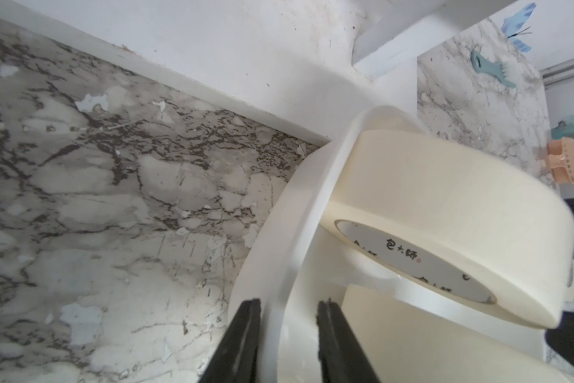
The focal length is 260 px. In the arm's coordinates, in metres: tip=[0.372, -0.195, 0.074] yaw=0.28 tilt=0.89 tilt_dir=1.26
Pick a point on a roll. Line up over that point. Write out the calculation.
Roll: at (441, 212)
Where the gripper would land: (225, 287)
Error right in the picture ≈ 0.037 m
Error up in the picture ≈ 0.033 m
Picture right, in the arm's axes = (cos(yaw), sin(yaw)) = (cos(0.28), sin(0.28)) = (0.961, 0.276)
Picture up, in the arm's axes = (-sin(yaw), cos(yaw)) = (-0.276, 0.961)
Move = error right × picture right + error up × picture up = 0.037 × (0.961, 0.276) + 0.033 × (-0.276, 0.961) = (0.026, 0.042) m
Target = tip + move = (0.372, -0.195) + (0.026, 0.042) = (0.398, -0.153) m
Distance to move = √(0.026² + 0.042²) = 0.049 m
Lined up to begin with (within 0.02 m)? 0.049 ≥ 0.02, so no
